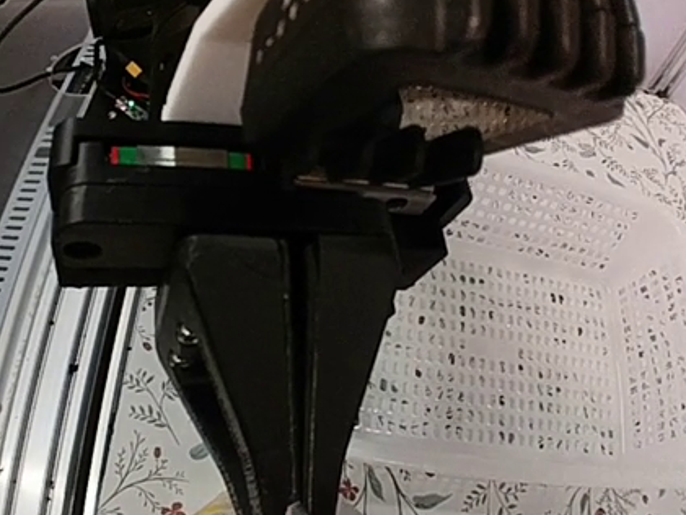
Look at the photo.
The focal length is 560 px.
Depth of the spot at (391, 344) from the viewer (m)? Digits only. 0.458
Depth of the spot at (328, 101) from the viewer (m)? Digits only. 0.067
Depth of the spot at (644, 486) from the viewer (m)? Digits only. 0.323
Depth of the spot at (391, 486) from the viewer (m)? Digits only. 0.398
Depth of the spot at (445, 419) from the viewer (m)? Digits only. 0.431
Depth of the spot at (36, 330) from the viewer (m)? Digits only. 0.408
